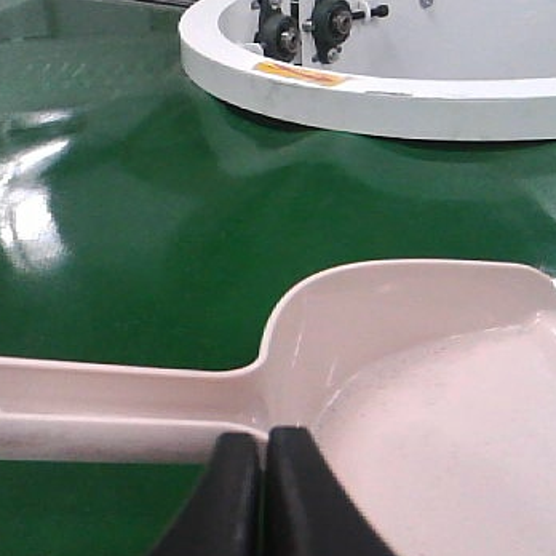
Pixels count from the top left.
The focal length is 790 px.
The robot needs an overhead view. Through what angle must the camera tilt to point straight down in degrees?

59°

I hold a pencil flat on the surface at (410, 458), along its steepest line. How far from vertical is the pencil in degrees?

89°

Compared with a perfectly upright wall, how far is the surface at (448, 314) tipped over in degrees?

8°

